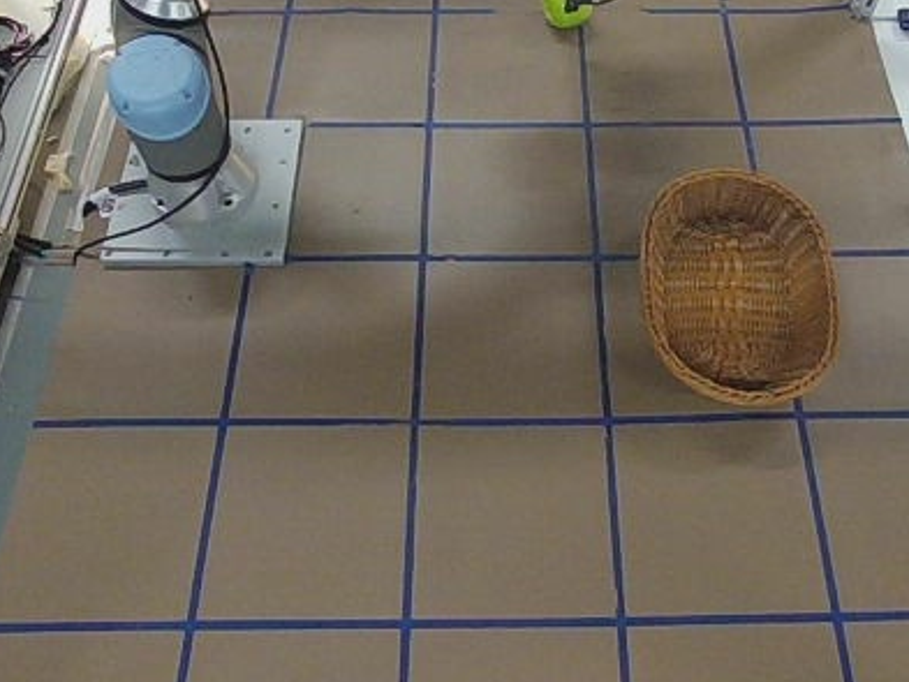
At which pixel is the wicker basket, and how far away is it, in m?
(741, 278), 1.141 m
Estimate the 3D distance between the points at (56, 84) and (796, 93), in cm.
190.3
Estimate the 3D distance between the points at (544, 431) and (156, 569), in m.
0.478
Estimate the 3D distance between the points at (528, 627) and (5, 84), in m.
2.053
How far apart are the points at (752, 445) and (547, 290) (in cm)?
33.2
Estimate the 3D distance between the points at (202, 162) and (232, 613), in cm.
55.6
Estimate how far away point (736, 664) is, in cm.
92.5
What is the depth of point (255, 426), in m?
1.063
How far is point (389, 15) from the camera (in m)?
1.417
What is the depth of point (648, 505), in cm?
101.0
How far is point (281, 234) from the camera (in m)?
1.191
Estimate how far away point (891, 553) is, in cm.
97.9
